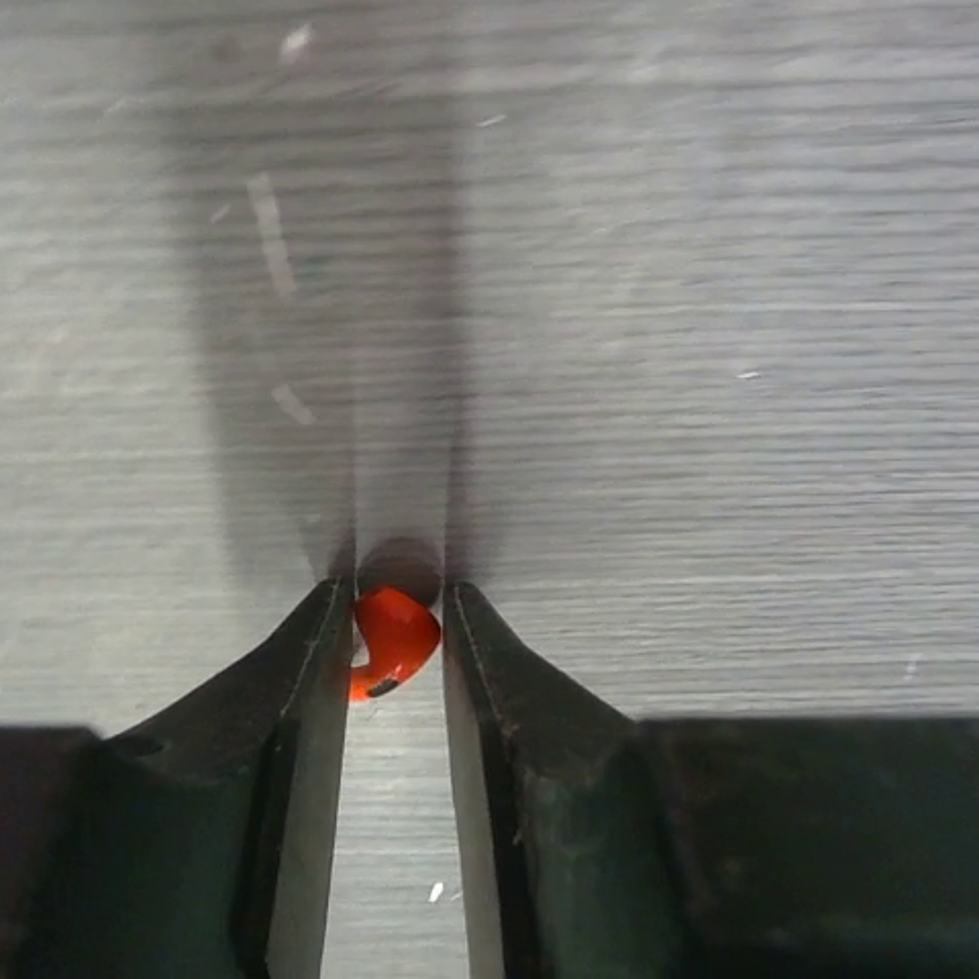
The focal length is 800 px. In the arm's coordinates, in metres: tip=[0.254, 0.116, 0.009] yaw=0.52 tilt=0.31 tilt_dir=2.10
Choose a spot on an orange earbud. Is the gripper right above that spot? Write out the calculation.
Orange earbud: at (402, 633)
Going straight down, the gripper lands at: (395, 594)
Error right in the image ≈ 0.001 m
Error up in the image ≈ -0.003 m
Image right, in the arm's axes = (cos(yaw), sin(yaw)) = (cos(0.52), sin(0.52)) = (0.868, 0.497)
Image up, in the arm's axes = (-sin(yaw), cos(yaw)) = (-0.497, 0.868)
Move = error right × image right + error up × image up = 0.001 × (0.868, 0.497) + (-0.003) × (-0.497, 0.868) = (0.002, -0.002) m
New position = tip + move = (0.254, 0.116) + (0.002, -0.002) = (0.256, 0.114) m
Distance to move = √(0.002² + (-0.002)²) = 0.003 m
Lined up (within 0.02 m)? 0.003 < 0.02, so yes
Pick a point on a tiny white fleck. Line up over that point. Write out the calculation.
Tiny white fleck: at (292, 45)
Going straight down, the gripper lands at: (395, 594)
Error right in the image ≈ -0.013 m
Error up in the image ≈ 0.090 m
Image right, in the arm's axes = (cos(yaw), sin(yaw)) = (cos(0.52), sin(0.52)) = (0.868, 0.497)
Image up, in the arm's axes = (-sin(yaw), cos(yaw)) = (-0.497, 0.868)
Move = error right × image right + error up × image up = -0.013 × (0.868, 0.497) + 0.090 × (-0.497, 0.868) = (-0.056, 0.072) m
New position = tip + move = (0.254, 0.116) + (-0.056, 0.072) = (0.198, 0.188) m
Distance to move = √((-0.056)² + 0.072²) = 0.091 m
Lined up to begin with (within 0.02 m)? 0.091 ≥ 0.02, so no
